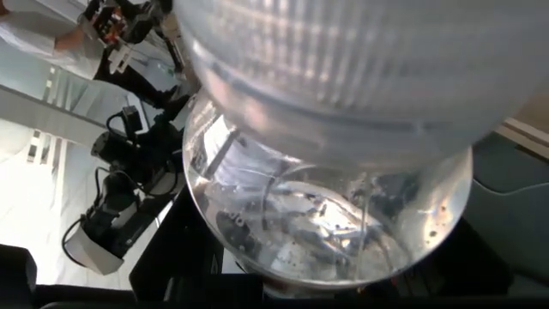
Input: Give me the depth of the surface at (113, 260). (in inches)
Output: 21.6 in
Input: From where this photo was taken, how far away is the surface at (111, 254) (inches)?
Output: 21.4 in
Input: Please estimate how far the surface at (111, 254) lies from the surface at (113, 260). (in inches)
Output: 0.6 in
